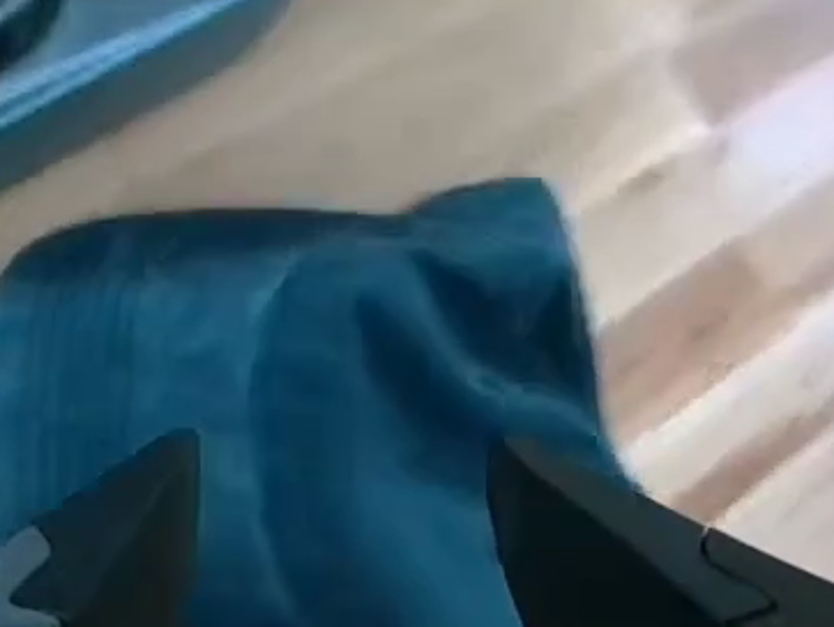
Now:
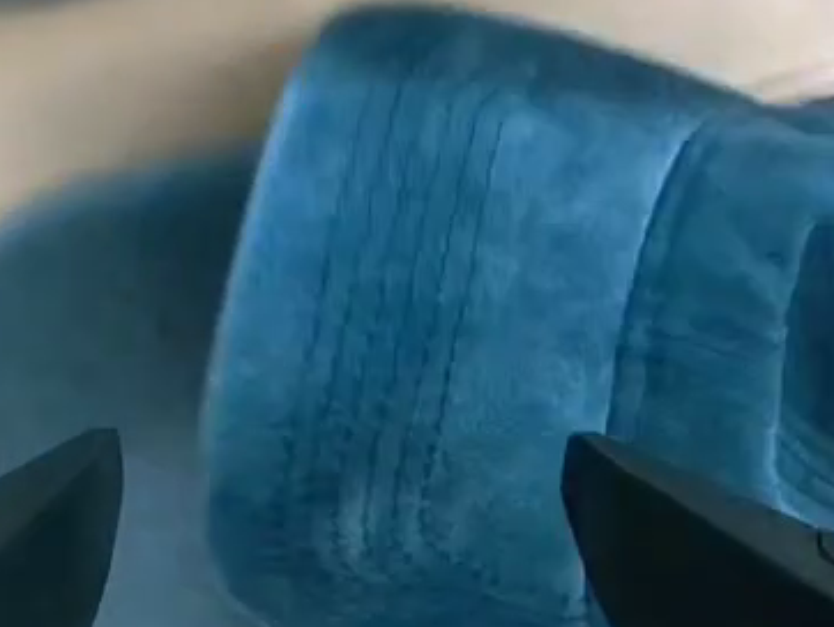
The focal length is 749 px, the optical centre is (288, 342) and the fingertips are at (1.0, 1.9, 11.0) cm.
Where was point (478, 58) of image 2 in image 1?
[126, 250]
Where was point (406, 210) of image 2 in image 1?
[74, 370]
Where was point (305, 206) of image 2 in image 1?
[0, 386]
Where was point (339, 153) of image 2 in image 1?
[20, 345]
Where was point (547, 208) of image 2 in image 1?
[180, 342]
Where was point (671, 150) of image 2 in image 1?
[280, 276]
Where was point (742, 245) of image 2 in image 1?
[319, 333]
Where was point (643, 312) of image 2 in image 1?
[257, 394]
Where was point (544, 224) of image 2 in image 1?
[181, 353]
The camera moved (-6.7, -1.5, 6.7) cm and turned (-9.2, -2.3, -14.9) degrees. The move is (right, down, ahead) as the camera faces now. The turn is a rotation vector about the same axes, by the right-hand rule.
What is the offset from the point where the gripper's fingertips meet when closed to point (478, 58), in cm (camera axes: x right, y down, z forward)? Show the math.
Same point in image 1: (126, 250)
Lens distortion: small
Without the rotation = (126, 250) rotated by (9.2, 2.3, 14.9) degrees = (197, 90)
Shift in x = 197 − 478 = -281 px
Pixels from centre = 197 − 288 = -91 px
Depth = (focal length × move right − pixels from centre × move ahead) / shift = (749 × (-6.7) − (-91) × 6.7) / (-281) = (-5018.3 − (-609.7)) / (-281) = -4408.6 / (-281) = 15.7 cm
Right of the camera = (x − centre x) × depth / focal length = (478 − 288) × 15.7 / 749 = 4.0 cm
Down from the camera = (y − centre y) × depth / focal length = (58 − 342) × 15.7 / 749 = -6.0 cm
From the fingertips = (right, down, depth) − fingertips = (4.0, -6.0, 15.7) − (1.0, 1.9, 11.0) = (3.0, -7.9, 4.7) cm
Between the fingers? no
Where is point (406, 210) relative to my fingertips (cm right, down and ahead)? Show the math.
Same point in image 1: (74, 370)
Lens distortion: small
Without the rotation = (74, 370) rotated by (9.2, 2.3, 14.9) degrees = (119, 198)
Shift in x = 119 − 406 = -287 px
Pixels from centre = 119 − 288 = -169 px
Depth = (focal length × move right − pixels from centre × move ahead) / shift = (749 × (-6.7) − (-169) × 6.7) / (-287) = (-5018.3 − (-1132.3)) / (-287) = -3886 / (-287) = 13.5 cm
Right of the camera = (x − centre x) × depth / focal length = (406 − 288) × 13.5 / 749 = 2.1 cm
Down from the camera = (y − centre y) × depth / focal length = (210 − 342) × 13.5 / 749 = -2.4 cm
From the fingertips = (right, down, depth) − fingertips = (2.1, -2.4, 13.5) − (1.0, 1.9, 11.0) = (1.1, -4.3, 2.5) cm
Between the fingers? no
